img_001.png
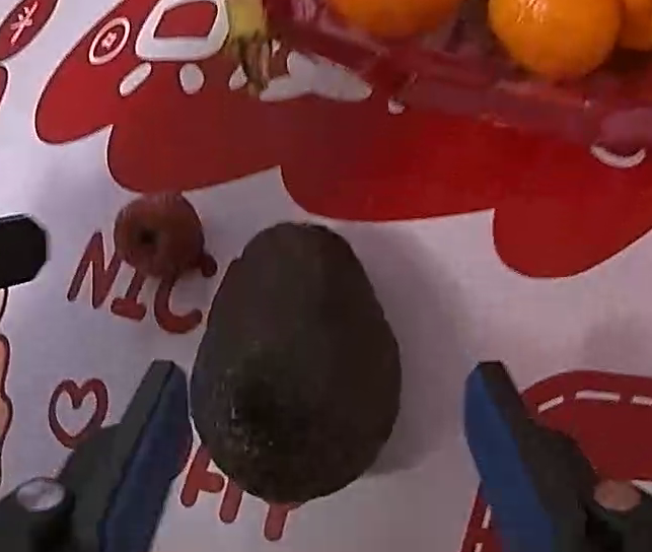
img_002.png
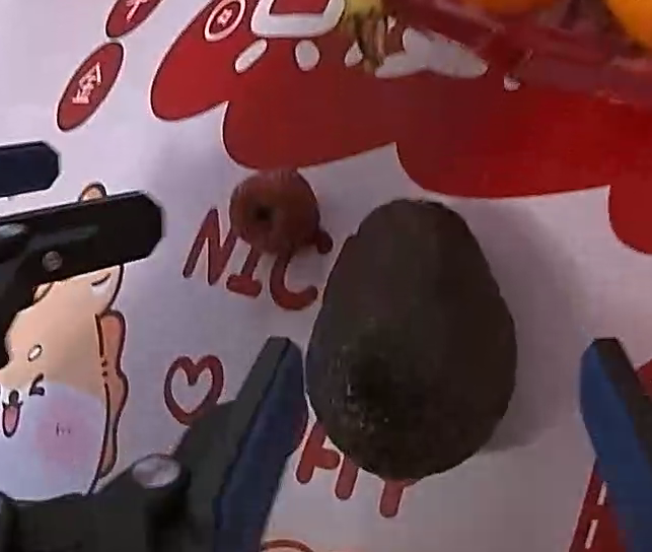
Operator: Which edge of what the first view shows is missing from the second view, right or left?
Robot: right
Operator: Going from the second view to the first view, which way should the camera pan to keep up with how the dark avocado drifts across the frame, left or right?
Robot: left
